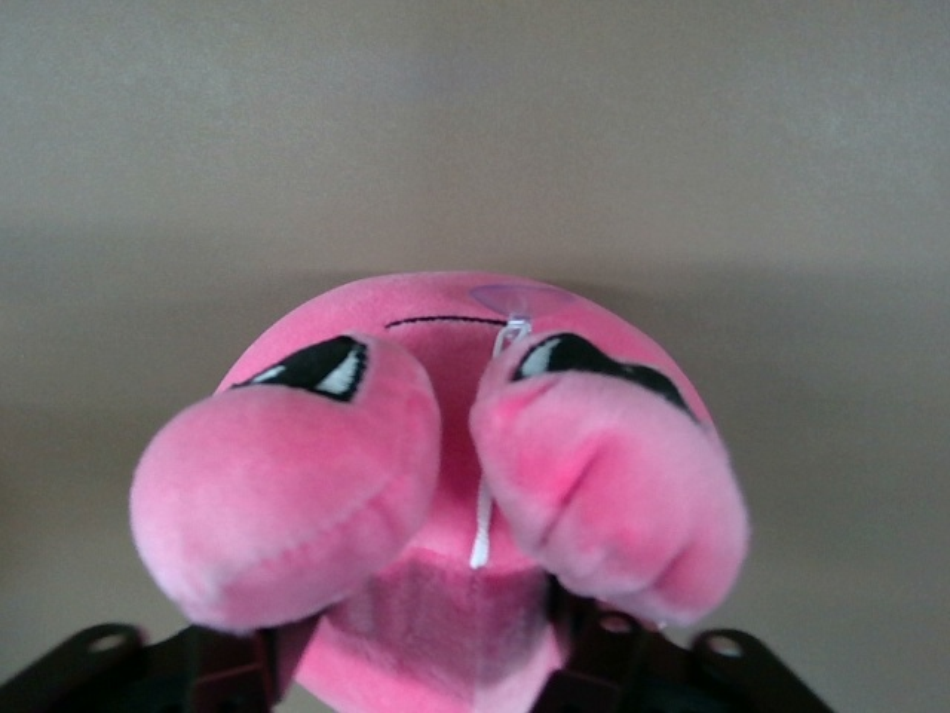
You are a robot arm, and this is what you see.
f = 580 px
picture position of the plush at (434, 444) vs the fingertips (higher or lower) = Higher.
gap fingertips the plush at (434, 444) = 7.3 centimeters.
